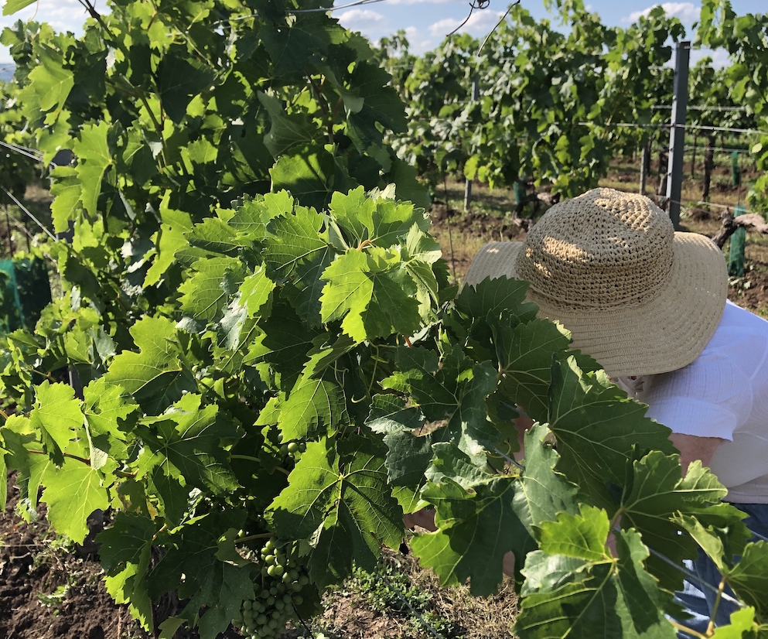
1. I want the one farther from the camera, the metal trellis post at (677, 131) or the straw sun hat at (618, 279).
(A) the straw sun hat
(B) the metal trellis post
B
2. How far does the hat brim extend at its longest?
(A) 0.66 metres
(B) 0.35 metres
B
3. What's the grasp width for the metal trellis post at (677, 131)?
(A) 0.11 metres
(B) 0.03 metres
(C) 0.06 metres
C
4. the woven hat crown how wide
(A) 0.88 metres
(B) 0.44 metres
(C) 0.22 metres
C
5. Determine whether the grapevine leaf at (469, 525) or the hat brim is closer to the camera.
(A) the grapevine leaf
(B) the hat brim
A
